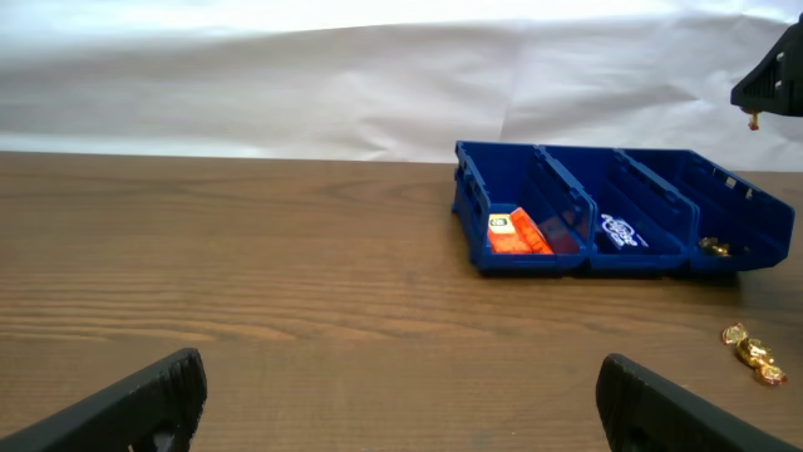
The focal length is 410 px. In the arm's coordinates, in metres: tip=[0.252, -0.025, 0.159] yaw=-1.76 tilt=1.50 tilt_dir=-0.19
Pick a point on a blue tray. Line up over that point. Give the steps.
Blue tray: at (681, 200)
Spot straight below the gripper: below the image
Offset right in the image ≈ 0.259 m
Offset up in the image ≈ 0.294 m
Image right, in the arm's axes = (cos(yaw), sin(yaw)) = (cos(-1.76), sin(-1.76)) = (-0.188, -0.982)
Image up, in the arm's axes = (-sin(yaw), cos(yaw)) = (0.982, -0.188)
Move = offset right × image right + offset up × image up = 0.259 × (-0.188, -0.982) + 0.294 × (0.982, -0.188) = (0.240, -0.310) m
Target = tip + move = (0.252, -0.025) + (0.240, -0.310) = (0.492, -0.335) m
Distance to move = √(0.240² + (-0.310)²) = 0.392 m
Lined up to begin with (within 0.02 m)? 0.392 ≥ 0.02, so no
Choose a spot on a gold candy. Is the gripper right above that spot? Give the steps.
Gold candy: at (734, 333)
Spot straight below the gripper: below the image
Offset right in the image ≈ 0.282 m
Offset up in the image ≈ 0.198 m
Image right, in the arm's axes = (cos(yaw), sin(yaw)) = (cos(-1.76), sin(-1.76)) = (-0.188, -0.982)
Image up, in the arm's axes = (-sin(yaw), cos(yaw)) = (0.982, -0.188)
Move = offset right × image right + offset up × image up = 0.282 × (-0.188, -0.982) + 0.198 × (0.982, -0.188) = (0.141, -0.314) m
Target = tip + move = (0.252, -0.025) + (0.141, -0.314) = (0.393, -0.339) m
Distance to move = √(0.141² + (-0.314)²) = 0.344 m
Lined up (within 0.02 m)? 0.344 ≥ 0.02, so no
